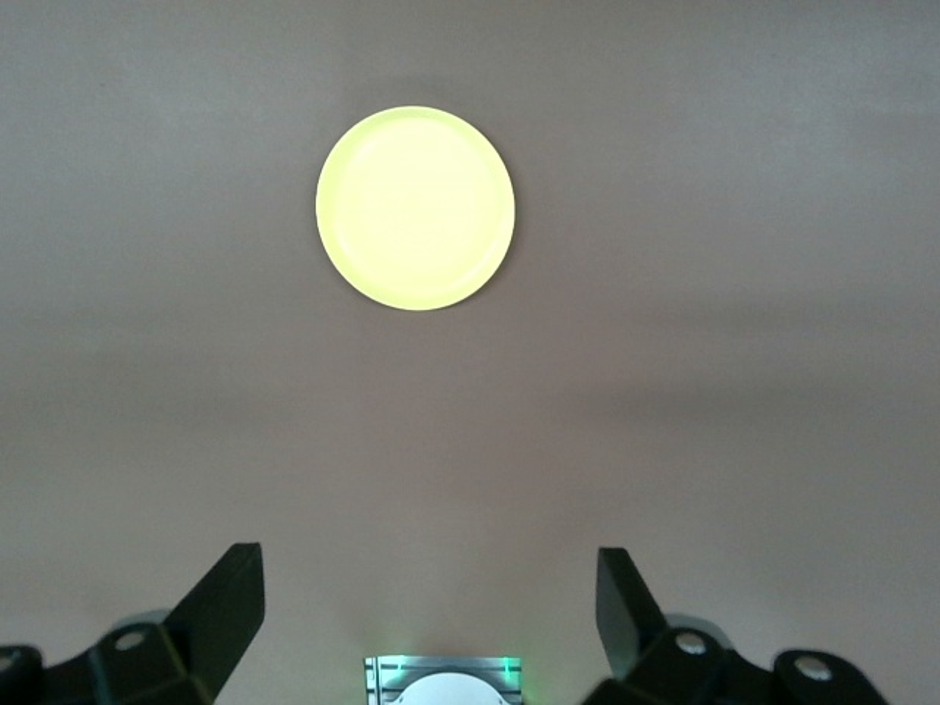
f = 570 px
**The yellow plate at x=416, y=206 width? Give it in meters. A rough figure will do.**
0.18 meters.

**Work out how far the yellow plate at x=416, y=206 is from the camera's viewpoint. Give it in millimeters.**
540 millimeters.

